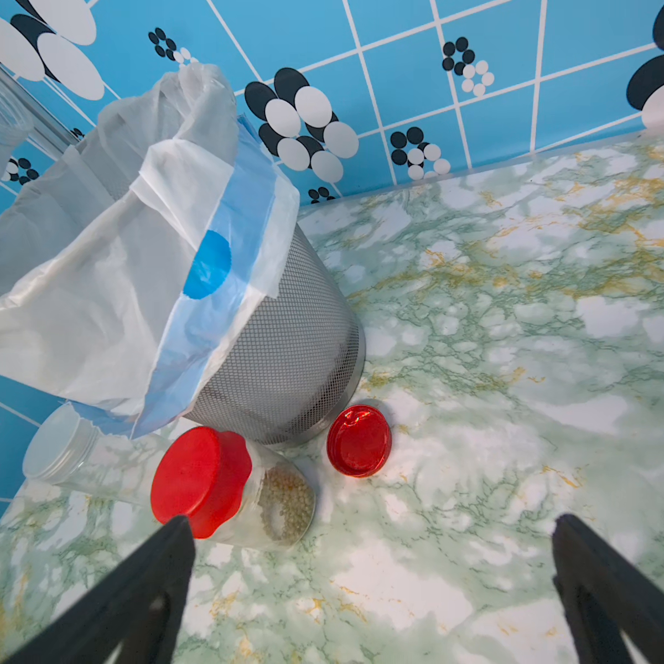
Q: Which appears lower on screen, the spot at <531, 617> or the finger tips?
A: the spot at <531, 617>
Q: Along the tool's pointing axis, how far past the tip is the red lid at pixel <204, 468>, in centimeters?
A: 12.8 centimeters
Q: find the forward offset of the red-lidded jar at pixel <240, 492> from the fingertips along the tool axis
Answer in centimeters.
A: 12.7 centimeters
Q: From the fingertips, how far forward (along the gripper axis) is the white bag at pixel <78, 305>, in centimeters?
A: 11.3 centimeters
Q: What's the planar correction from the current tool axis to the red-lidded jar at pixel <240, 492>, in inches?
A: left 3.6 inches and down 5.3 inches
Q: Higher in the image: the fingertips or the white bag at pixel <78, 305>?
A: the white bag at pixel <78, 305>
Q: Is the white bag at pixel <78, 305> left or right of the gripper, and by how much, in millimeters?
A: left 151 millimeters
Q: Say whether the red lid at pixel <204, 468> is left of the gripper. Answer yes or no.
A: yes
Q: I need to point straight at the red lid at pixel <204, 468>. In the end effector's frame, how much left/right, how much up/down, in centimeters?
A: left 11.4 centimeters and down 11.4 centimeters
